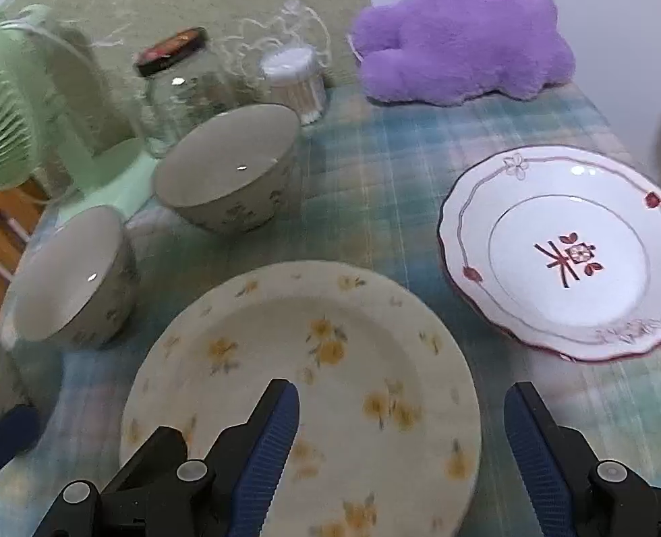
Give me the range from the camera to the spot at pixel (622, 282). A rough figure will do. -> 22 cm
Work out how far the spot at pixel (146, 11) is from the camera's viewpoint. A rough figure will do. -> 38 cm
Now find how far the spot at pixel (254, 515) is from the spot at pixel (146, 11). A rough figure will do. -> 51 cm
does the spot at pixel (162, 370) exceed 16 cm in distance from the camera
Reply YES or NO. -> YES
